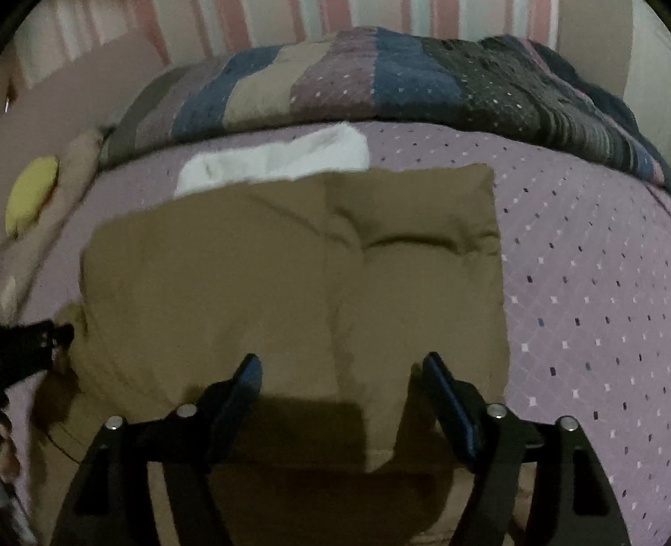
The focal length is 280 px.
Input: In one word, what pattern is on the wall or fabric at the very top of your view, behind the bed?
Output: Stripes
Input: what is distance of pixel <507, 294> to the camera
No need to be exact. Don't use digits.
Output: two hundred thirty-six millimetres
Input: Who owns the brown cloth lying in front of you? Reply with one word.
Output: Unknown
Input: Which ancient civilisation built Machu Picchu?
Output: The Inca
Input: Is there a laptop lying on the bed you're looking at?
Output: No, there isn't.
